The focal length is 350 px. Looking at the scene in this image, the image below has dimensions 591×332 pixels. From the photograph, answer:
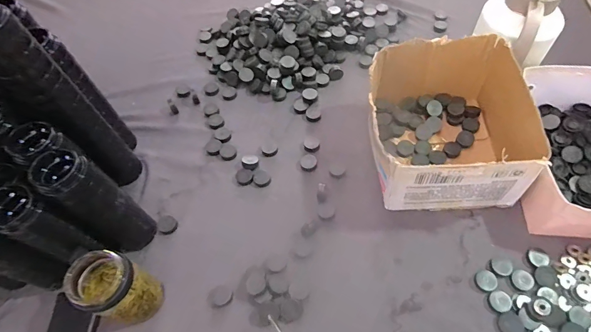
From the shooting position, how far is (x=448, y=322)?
51.4 cm

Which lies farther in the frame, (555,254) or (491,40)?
(491,40)

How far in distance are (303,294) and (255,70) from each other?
49.7 centimetres

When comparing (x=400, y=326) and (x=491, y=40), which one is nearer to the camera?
(x=400, y=326)

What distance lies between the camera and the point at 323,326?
52.4 cm

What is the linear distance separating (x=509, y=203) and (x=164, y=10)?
100.9 cm

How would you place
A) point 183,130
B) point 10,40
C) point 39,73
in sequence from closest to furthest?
point 10,40, point 39,73, point 183,130

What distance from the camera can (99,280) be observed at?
1.706ft

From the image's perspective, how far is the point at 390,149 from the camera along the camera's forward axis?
0.66 m

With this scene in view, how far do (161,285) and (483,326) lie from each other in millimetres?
513

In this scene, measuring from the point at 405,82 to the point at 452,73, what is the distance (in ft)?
0.30

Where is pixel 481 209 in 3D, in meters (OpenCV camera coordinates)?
(0.337, 0.080, 0.608)

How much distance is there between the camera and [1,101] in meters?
0.53

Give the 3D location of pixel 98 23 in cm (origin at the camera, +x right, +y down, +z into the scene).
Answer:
(-58.0, -42.1, 108.3)

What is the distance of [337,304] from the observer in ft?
1.76

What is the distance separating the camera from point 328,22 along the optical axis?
854 millimetres

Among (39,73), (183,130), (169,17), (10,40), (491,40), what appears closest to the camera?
(10,40)

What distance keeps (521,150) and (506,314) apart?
265 mm

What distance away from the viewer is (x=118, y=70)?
1039mm

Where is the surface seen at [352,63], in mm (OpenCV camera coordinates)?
(137, -242, 822)

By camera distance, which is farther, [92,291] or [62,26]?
[62,26]

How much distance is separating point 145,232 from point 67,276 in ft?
0.49

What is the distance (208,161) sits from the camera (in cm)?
71.2
